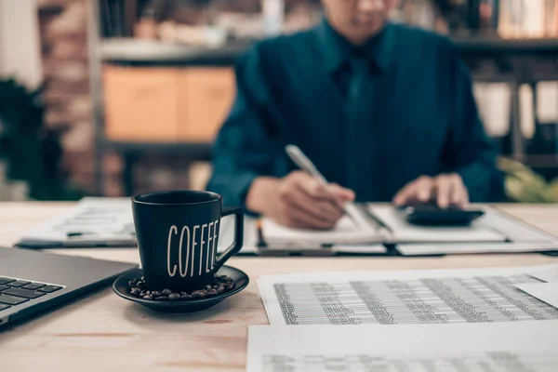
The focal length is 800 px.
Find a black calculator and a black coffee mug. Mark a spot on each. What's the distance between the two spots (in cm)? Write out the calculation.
Black calculator: at (439, 215), depth ≈ 110.0 cm
Black coffee mug: at (182, 237), depth ≈ 80.4 cm
Difference in the image plane ≈ 31.6 cm
Depth difference = 110.0 - 80.4 = 29.6 cm
Total distance = √(difference in the image plane² + depth difference²) = √(31.6² + 29.6²) = 43.3 cm
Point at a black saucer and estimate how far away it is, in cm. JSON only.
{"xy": [184, 304], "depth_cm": 79.6}
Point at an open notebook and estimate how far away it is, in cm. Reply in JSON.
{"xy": [379, 231], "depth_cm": 109.5}
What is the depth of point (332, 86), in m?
1.562
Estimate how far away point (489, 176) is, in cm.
143.1
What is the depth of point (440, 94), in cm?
161.5
